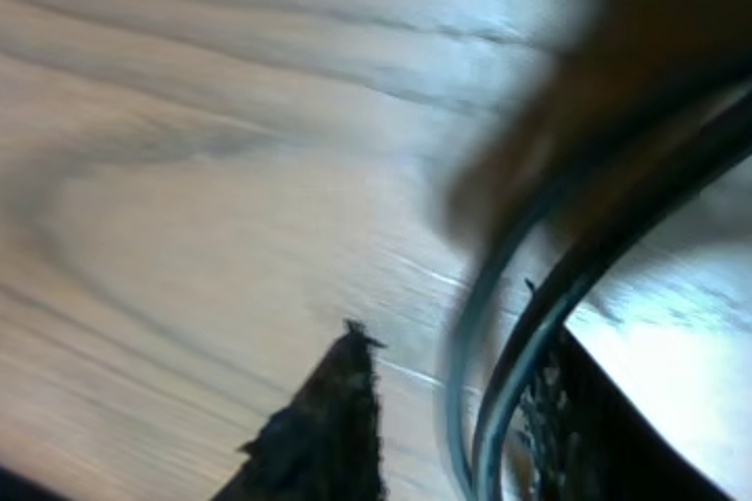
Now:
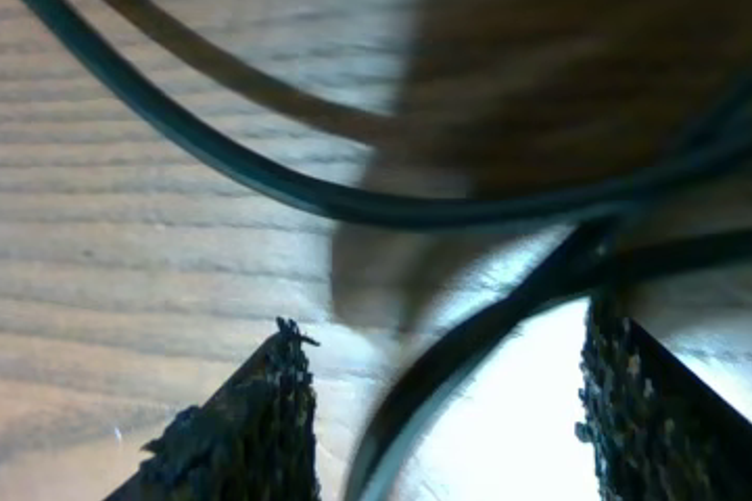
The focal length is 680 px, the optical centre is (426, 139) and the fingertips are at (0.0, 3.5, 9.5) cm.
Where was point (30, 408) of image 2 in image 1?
[110, 115]
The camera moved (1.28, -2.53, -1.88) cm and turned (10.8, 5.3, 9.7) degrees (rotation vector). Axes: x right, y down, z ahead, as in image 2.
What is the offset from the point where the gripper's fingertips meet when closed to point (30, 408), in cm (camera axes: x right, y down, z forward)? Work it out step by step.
Match in image 1: (110, 115)
Lens distortion: small
Corrected for the turn = (110, 115) rotated by (-10.8, -5.3, -9.7) degrees = (35, 309)
Disparity in y = 309 - 408 = -99 px
Pixels from centre = 309 - 139 = 170 px
Depth = (focal length * move down - pixels from centre * move ahead) / disparity = (680 * (-2.53) - 170 * (-1.88)) / (-99) = (-1720.4 - (-319.6)) / (-99) = -1400.8 / (-99) = 14.1 cm
Right of the camera ≈ -8.3 cm
Down from the camera ≈ 5.7 cm
Offset = (right, down, depth) - fingertips = (-8.3, 5.7, 14.1) - (0.0, 3.5, 9.5) = (-8.3, 2.2, 4.6) cm
Would closing now pinch that exact spot? no
